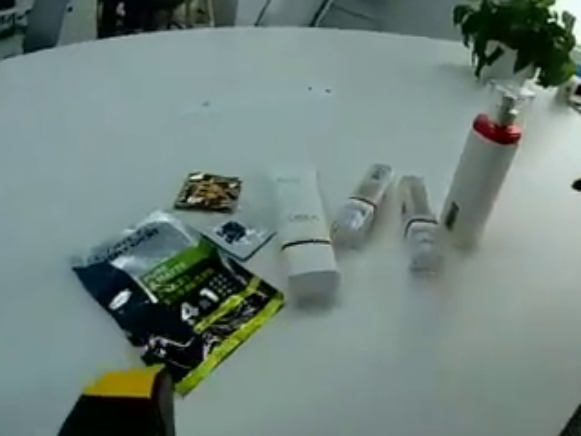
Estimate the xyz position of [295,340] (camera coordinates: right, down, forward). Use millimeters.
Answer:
(1, 88, 271)

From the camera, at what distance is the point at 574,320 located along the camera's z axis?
28.0 cm

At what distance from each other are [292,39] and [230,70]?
1.310ft

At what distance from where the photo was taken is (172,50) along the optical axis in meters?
0.838

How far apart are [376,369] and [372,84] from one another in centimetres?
65.1

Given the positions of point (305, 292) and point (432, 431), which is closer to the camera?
point (432, 431)

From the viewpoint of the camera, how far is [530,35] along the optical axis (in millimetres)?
763

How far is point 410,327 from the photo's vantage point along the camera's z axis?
0.283 m

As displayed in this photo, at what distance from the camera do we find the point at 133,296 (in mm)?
283

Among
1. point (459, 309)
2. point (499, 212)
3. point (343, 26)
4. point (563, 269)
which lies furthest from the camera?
point (343, 26)

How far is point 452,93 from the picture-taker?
0.801 m

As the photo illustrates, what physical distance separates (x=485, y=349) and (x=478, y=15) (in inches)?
38.50

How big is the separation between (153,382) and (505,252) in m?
0.369

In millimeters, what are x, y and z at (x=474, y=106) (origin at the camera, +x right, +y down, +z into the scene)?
(394, -247, 749)

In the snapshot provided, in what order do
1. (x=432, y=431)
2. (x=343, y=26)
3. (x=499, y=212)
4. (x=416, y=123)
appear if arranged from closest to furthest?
1. (x=432, y=431)
2. (x=499, y=212)
3. (x=416, y=123)
4. (x=343, y=26)

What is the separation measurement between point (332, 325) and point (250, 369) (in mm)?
73

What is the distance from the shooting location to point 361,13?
3.209 metres

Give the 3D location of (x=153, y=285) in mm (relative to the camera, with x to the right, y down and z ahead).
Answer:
(-113, 53, 295)

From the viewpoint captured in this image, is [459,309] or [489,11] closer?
[459,309]

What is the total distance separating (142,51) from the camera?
2.678 ft

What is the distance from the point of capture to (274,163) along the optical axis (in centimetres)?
46.7

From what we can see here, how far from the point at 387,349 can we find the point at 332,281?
66 mm

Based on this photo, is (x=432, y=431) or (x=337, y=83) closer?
(x=432, y=431)
